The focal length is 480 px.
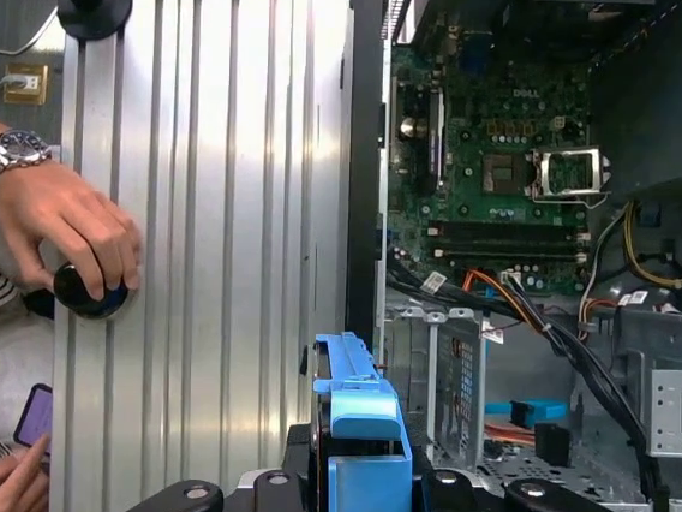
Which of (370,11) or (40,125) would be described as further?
(40,125)

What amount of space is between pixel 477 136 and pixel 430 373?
262 mm

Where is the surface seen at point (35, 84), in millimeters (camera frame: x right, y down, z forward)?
(-885, -496, 1340)

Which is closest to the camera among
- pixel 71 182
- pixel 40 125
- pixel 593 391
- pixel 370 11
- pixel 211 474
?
pixel 370 11

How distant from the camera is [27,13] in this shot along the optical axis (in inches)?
53.31

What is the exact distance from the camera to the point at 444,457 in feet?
1.25

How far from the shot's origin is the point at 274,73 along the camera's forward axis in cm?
49.9

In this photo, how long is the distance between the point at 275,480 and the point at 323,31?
488 millimetres

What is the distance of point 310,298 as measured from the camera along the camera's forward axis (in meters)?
0.49

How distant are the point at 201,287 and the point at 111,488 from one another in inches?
8.85

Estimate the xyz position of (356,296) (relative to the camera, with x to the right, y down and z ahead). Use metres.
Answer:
(0.010, 0.027, 0.315)

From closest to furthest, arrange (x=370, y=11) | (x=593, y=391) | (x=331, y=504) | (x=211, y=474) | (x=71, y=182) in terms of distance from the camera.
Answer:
(x=331, y=504) < (x=370, y=11) < (x=593, y=391) < (x=71, y=182) < (x=211, y=474)

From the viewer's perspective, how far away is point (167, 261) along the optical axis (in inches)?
19.07

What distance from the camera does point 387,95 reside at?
1.078ft

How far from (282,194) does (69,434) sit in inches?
13.03

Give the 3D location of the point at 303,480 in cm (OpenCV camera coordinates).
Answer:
(-0.9, 5.4, 11.3)

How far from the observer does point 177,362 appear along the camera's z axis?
18.87 inches

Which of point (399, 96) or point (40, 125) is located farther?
point (40, 125)

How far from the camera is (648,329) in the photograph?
0.38 meters

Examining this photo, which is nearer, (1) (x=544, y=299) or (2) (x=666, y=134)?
(2) (x=666, y=134)

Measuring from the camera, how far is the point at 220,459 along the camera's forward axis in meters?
0.48

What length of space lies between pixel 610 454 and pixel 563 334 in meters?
0.12

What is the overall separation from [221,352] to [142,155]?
0.22 meters
